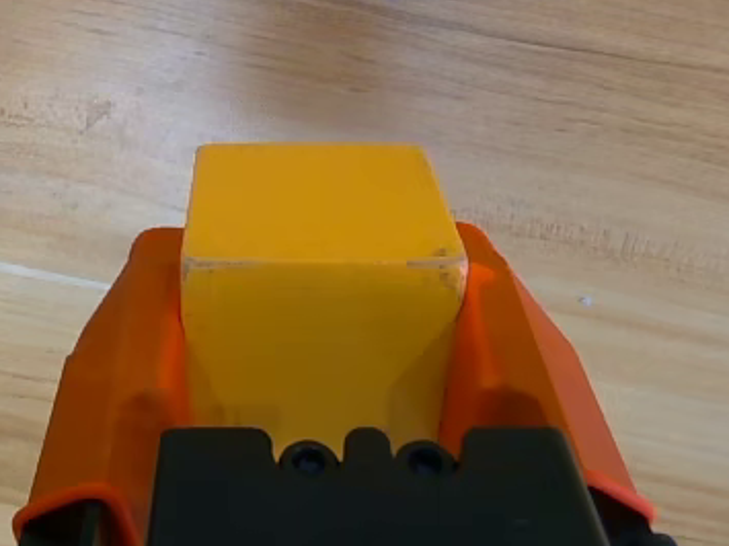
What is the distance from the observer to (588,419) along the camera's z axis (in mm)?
106

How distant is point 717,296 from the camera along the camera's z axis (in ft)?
0.837

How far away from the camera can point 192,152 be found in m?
0.221

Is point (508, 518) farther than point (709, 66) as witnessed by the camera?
No

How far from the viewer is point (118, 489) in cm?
9.2

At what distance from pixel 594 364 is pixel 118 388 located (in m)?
0.190

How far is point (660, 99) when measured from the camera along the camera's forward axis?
0.743ft

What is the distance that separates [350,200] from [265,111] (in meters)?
0.096

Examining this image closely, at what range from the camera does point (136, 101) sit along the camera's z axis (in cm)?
21.3

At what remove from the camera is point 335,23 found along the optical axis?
209 millimetres

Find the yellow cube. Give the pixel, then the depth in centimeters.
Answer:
(321, 276), 11.8 centimeters

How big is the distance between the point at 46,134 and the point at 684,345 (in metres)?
0.202

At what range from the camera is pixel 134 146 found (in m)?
0.219

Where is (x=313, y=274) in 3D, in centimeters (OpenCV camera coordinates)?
(-0.8, 0.0, 11.8)

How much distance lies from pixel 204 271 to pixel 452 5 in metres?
0.126

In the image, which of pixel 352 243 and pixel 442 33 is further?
pixel 442 33

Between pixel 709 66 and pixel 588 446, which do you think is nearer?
pixel 588 446

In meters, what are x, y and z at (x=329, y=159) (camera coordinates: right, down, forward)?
(-0.006, -0.020, 0.141)
